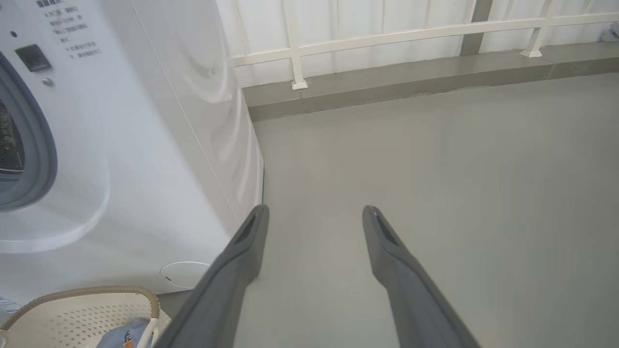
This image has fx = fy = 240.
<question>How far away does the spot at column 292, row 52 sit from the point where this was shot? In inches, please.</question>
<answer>40.0 inches</answer>
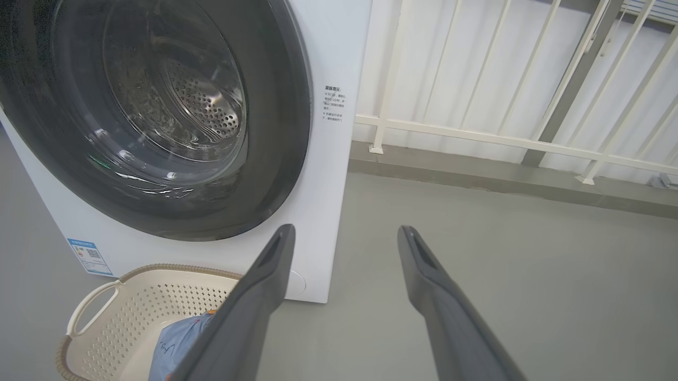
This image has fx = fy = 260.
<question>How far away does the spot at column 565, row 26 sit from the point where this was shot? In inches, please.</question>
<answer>41.9 inches</answer>
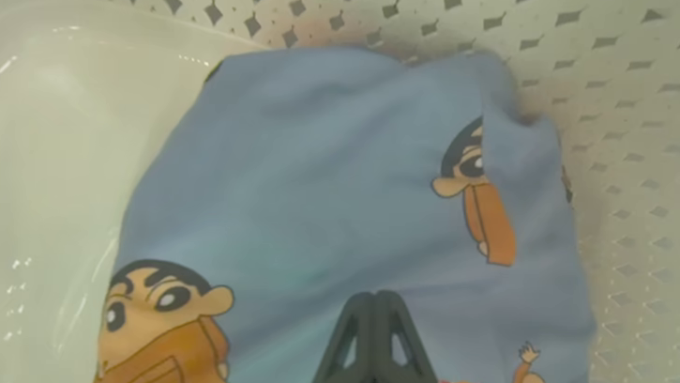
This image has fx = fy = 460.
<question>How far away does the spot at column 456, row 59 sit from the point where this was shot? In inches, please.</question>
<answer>5.2 inches</answer>
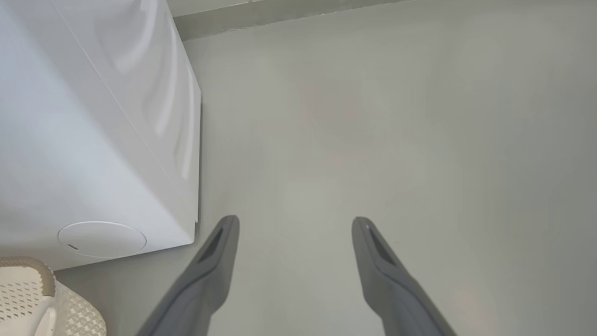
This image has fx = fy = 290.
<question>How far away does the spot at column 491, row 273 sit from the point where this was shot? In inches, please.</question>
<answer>15.5 inches</answer>
